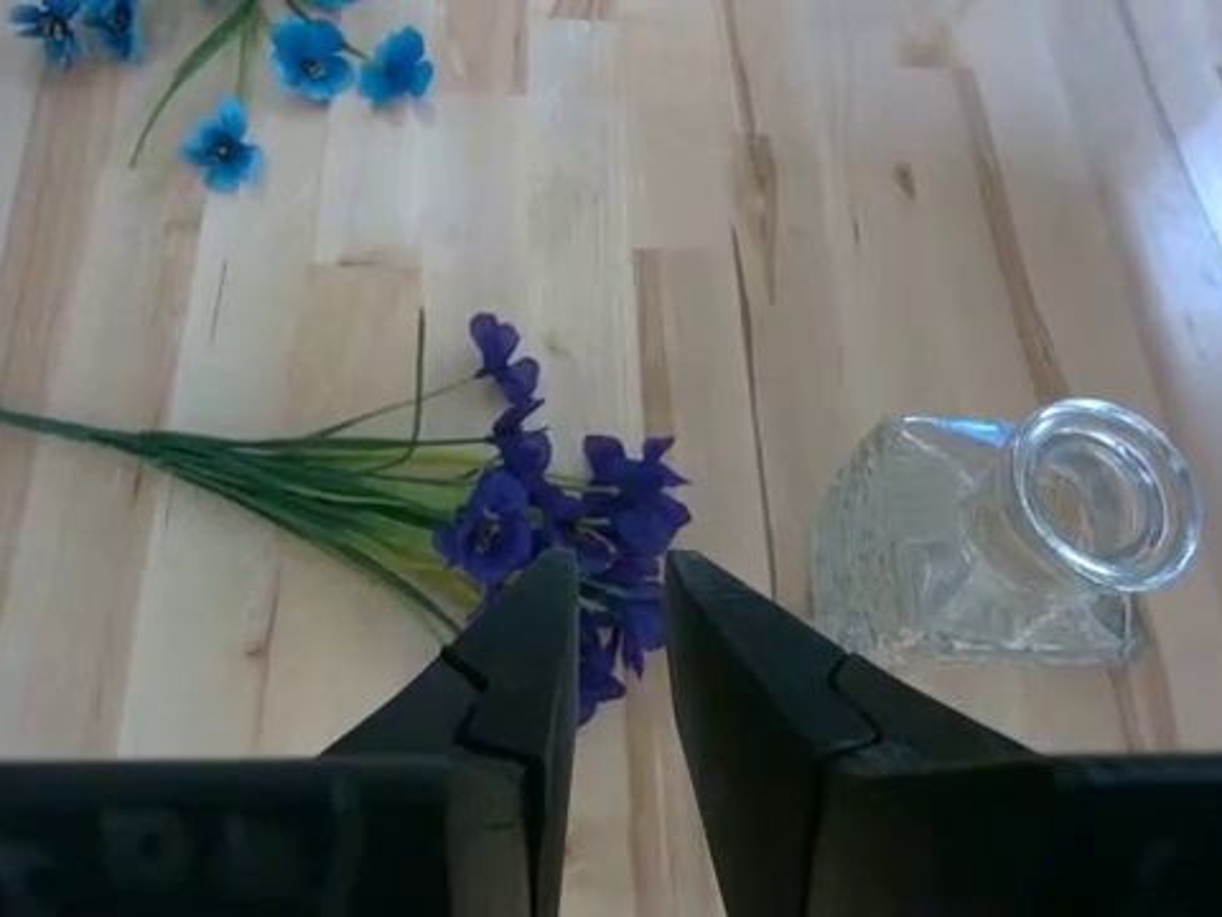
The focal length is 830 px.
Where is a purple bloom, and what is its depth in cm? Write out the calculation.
Position in the image: (482, 543)
Edge pixels: (462, 568), (526, 492)
Size in the image = sqrt((526 - 462)^2 + (568 - 492)^2) = 99 px
Actual size ≈ 3.0 cm
Depth = focal length * actual size / size in the image = 830 * 3.0 / 99 = 25.2 cm
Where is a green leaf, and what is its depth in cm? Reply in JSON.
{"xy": [204, 49], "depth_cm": 35.7}
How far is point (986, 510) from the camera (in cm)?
19.7
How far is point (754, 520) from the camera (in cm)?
30.9
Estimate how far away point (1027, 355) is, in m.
0.345
